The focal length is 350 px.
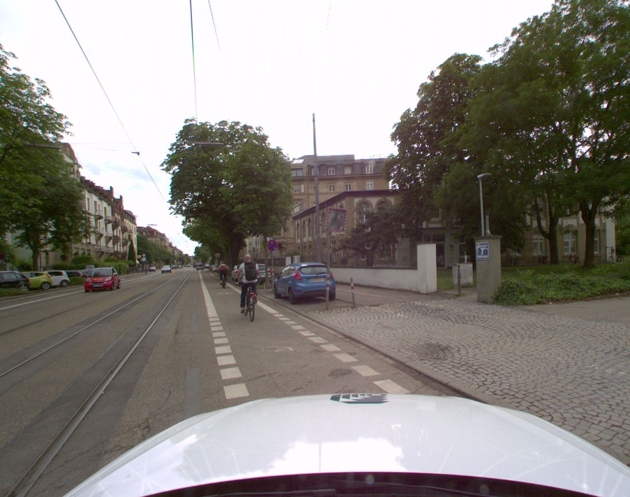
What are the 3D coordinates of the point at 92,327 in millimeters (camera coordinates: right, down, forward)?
(-5384, 1944, 9144)

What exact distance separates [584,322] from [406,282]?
7492 mm

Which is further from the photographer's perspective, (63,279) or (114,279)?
(63,279)

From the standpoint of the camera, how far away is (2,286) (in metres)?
23.2

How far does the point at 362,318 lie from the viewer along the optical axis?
878 centimetres

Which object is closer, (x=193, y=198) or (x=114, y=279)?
(x=114, y=279)

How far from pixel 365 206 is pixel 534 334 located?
1128 inches

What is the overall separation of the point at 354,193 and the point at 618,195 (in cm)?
2290

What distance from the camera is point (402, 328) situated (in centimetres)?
741

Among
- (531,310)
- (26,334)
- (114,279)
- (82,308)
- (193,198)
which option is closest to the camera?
(531,310)

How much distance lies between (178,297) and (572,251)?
113 ft

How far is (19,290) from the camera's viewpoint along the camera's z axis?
2373cm

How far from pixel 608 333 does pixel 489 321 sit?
2.18 metres

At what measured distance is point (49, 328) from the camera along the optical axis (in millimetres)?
9273

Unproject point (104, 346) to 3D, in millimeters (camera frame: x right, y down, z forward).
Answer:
(-3809, 1801, 6800)

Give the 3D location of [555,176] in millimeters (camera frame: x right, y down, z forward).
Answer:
(9860, -2916, 13193)

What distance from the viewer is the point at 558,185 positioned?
499 inches

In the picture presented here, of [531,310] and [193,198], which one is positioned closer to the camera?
[531,310]

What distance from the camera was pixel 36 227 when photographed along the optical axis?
30.2 meters

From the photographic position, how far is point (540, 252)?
31068 millimetres

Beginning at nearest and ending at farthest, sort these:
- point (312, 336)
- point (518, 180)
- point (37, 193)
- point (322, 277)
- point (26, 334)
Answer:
point (312, 336) < point (26, 334) < point (322, 277) < point (518, 180) < point (37, 193)

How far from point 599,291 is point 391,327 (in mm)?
7121

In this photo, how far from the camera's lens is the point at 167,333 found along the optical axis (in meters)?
7.83
